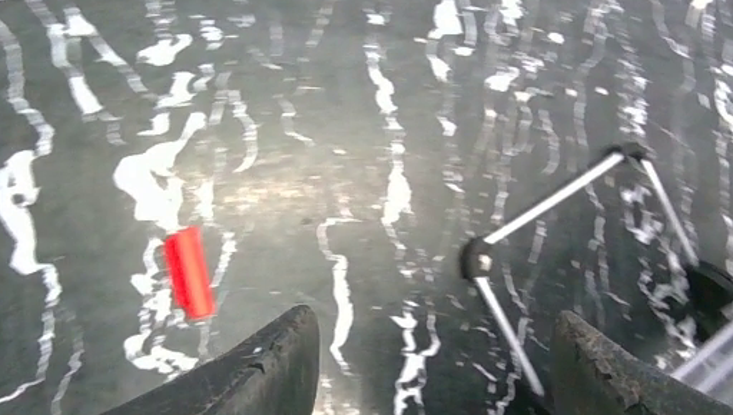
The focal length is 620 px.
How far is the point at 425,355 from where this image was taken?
1.142 feet

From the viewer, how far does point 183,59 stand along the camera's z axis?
0.311m

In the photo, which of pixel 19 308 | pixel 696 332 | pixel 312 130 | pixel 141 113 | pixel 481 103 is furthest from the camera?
pixel 696 332

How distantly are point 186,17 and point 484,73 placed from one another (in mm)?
167

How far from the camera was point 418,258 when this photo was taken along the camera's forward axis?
1.148 ft

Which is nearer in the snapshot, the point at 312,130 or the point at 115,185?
the point at 115,185

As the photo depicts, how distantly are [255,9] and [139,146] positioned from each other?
0.090 meters

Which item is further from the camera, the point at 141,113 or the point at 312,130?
the point at 312,130

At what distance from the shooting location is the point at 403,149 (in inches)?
13.76

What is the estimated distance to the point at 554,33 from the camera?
0.393m

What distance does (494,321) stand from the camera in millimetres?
365

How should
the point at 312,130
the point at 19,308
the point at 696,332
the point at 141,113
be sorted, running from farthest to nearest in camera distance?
the point at 696,332 → the point at 312,130 → the point at 141,113 → the point at 19,308

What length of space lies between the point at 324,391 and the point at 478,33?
22.5 cm

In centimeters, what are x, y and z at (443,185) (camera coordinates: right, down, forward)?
(4.5, -1.3, 35.8)

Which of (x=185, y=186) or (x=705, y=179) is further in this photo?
(x=705, y=179)

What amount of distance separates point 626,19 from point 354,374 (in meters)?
0.301

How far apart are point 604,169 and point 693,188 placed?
8.8 centimetres

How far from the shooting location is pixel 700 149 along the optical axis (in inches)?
17.27

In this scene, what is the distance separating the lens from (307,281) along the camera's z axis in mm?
326

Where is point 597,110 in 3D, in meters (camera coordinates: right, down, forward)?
(0.155, -0.065, 0.404)

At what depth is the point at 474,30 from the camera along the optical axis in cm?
37.2

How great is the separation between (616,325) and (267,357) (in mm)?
353

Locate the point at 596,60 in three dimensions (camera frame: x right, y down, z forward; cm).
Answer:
(15.4, -9.8, 40.5)
